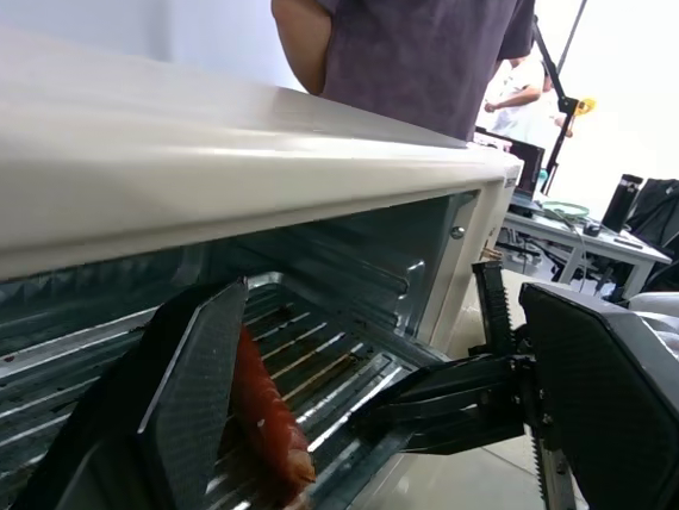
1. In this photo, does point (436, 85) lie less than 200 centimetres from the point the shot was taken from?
yes
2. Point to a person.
(411, 37)
